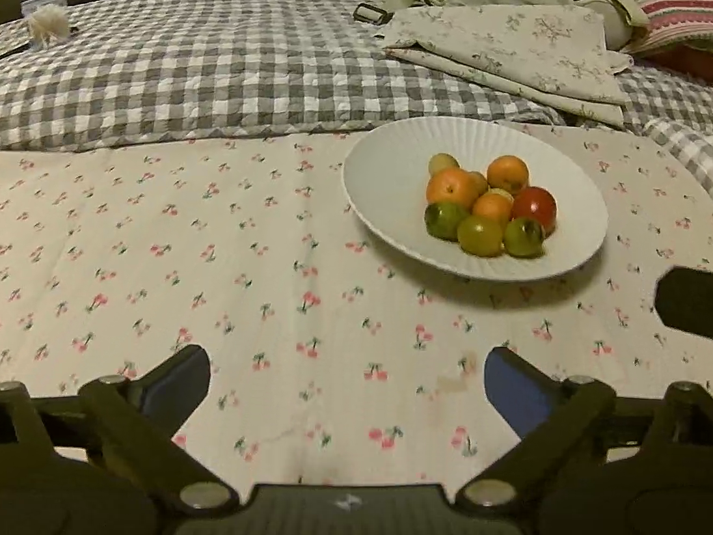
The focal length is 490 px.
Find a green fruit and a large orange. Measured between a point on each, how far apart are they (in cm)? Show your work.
Green fruit: at (477, 233), depth ≈ 32.6 cm
Large orange: at (452, 184), depth ≈ 36.6 cm
Difference in the image plane ≈ 3.9 cm
Depth difference = 36.6 - 32.6 = 4.0 cm
Straight-line distance = sqrt(difference in the image plane^2 + depth difference^2) = sqrt(3.9^2 + 4.0^2) = 5.6 cm
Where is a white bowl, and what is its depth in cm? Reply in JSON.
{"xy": [387, 166], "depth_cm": 40.4}
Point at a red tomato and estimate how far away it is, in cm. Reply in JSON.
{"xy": [535, 204], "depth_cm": 34.0}
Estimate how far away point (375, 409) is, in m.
0.26
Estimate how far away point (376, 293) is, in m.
0.33
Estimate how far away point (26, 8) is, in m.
0.53
